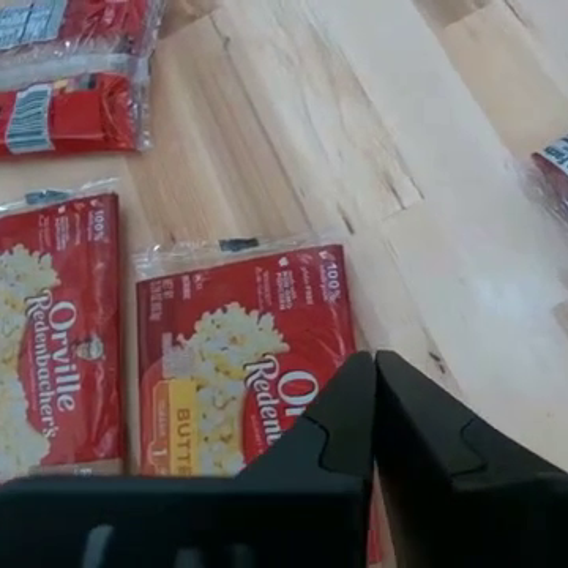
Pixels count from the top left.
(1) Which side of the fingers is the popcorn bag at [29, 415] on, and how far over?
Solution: 15.0cm to the left.
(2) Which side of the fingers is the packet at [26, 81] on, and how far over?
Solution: 17.9cm to the left.
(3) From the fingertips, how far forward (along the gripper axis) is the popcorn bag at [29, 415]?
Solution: 10.7cm.
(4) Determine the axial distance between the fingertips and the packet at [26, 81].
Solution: 21.2cm.
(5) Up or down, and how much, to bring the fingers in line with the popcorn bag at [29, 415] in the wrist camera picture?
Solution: 8.6cm down.
